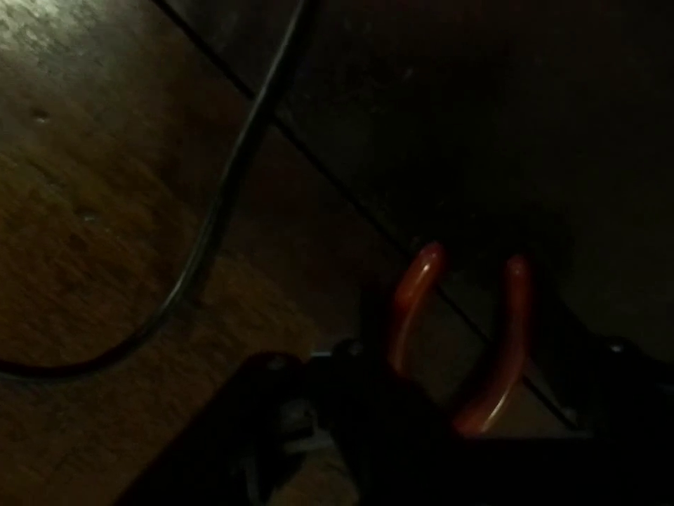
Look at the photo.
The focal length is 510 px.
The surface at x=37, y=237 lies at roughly 0.167 m from the camera.
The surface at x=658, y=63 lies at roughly 0.138 m from the camera.
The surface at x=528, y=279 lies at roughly 0.157 m from the camera.
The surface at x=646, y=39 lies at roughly 0.136 m from the camera.
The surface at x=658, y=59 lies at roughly 0.137 m from the camera.
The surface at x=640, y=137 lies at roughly 0.144 m from the camera.
